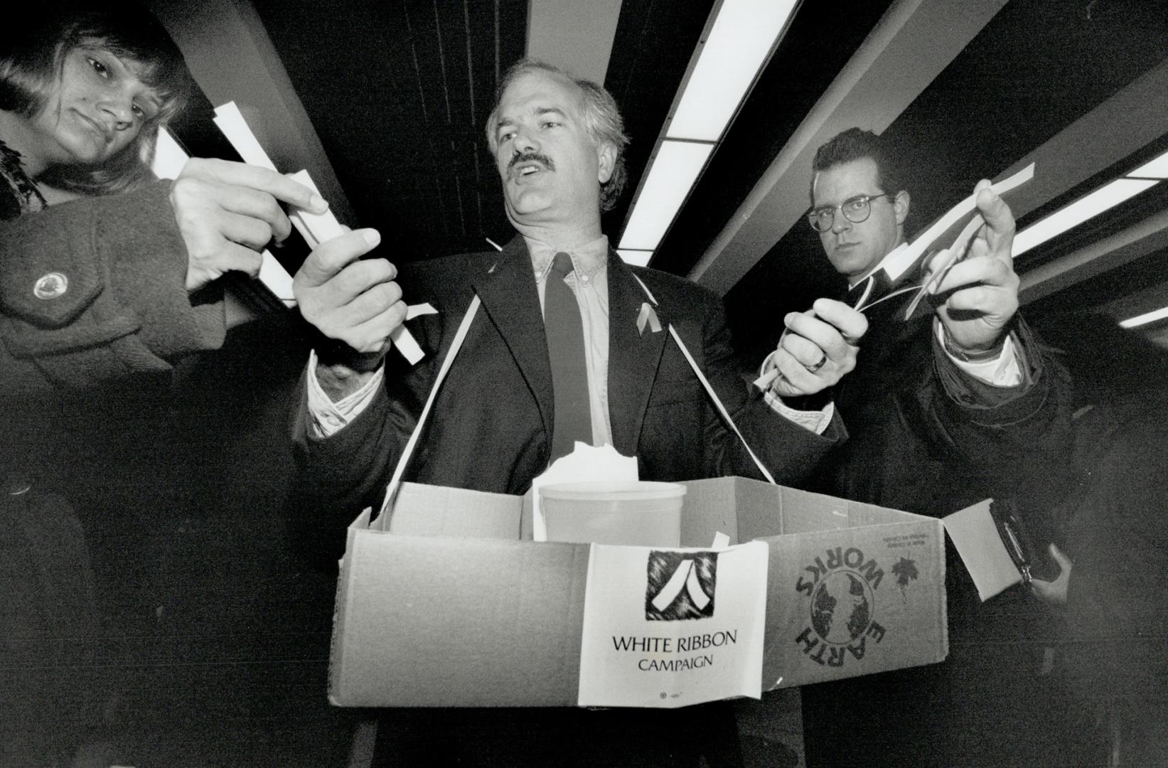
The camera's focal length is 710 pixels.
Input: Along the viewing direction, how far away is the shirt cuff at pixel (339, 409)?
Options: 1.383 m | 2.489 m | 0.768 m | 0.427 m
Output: 0.768 m
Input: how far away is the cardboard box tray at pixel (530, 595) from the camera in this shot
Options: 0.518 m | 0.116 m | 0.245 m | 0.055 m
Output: 0.518 m
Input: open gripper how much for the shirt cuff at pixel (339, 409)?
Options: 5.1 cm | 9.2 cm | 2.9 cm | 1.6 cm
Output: 9.2 cm
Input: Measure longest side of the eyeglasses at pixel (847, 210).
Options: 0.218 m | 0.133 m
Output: 0.133 m
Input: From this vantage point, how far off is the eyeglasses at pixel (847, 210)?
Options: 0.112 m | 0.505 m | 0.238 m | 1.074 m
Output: 1.074 m
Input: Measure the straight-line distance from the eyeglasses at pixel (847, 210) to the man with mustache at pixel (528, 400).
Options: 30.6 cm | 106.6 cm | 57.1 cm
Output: 57.1 cm
